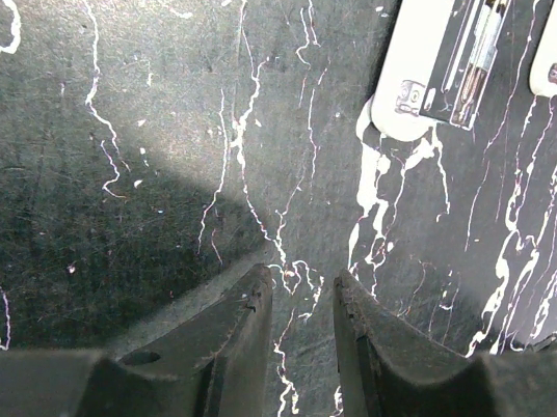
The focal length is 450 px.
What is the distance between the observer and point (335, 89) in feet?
0.513

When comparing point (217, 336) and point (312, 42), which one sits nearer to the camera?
point (217, 336)

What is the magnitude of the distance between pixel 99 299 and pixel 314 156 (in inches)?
3.31

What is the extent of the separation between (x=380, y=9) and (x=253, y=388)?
130mm

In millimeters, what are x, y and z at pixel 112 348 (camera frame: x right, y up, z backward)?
(-51, -44, -142)

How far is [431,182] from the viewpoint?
0.209 m

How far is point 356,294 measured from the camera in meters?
0.114

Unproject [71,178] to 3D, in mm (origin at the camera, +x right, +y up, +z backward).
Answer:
(-52, 7, -118)

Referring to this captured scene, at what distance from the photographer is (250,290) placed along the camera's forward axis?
0.117 meters

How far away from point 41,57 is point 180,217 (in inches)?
2.19

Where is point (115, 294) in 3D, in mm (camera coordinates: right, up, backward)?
(-48, -26, -136)

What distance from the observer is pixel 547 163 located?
0.275 metres

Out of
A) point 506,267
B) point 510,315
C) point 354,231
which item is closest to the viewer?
point 354,231

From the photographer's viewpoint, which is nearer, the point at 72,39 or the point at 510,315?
the point at 72,39

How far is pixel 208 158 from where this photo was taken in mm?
138

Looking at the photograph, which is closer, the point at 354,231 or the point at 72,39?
the point at 72,39

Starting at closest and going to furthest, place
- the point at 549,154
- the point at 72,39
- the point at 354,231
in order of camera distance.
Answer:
the point at 72,39 → the point at 354,231 → the point at 549,154

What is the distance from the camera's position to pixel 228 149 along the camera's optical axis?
141 mm

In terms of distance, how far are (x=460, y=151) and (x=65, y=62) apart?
17.4cm

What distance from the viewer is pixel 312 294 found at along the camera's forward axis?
18.7 cm

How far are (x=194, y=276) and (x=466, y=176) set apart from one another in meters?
0.150

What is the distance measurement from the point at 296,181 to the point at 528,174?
0.180 m

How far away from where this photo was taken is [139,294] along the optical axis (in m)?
0.141
